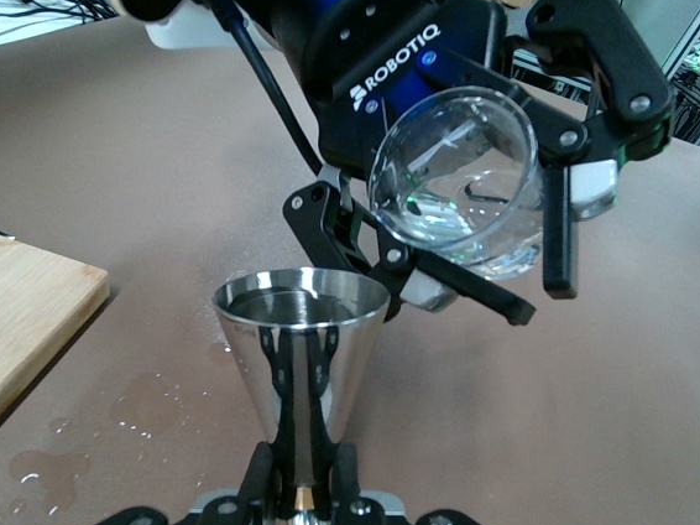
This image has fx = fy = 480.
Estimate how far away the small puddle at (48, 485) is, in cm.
20.7
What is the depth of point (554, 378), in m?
0.34
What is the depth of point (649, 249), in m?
0.56
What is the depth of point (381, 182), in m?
0.18
